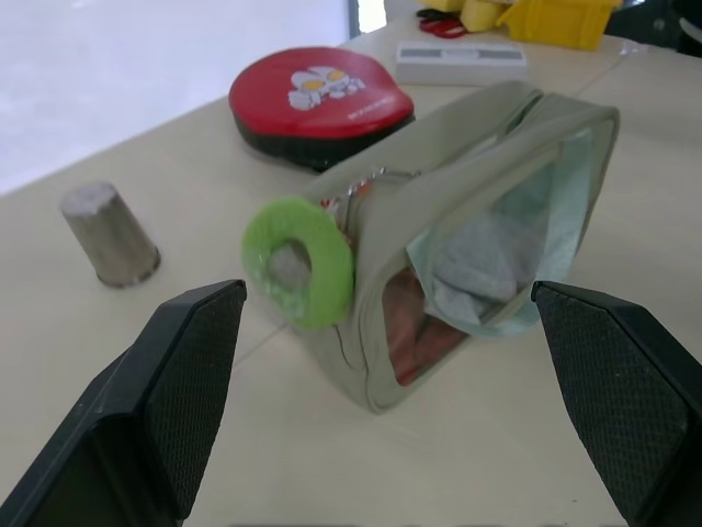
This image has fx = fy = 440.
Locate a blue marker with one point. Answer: Can't see any blue marker
distance camera the green plush keychain
Answer in millimetres. Answer: 231 millimeters
Compute the depth of the spot at pixel (523,114) in camera coordinates. Answer in millimetres. Answer: 298 millimeters
distance camera the spot at pixel (269,278)
Answer in millimetres. Answer: 233 millimeters
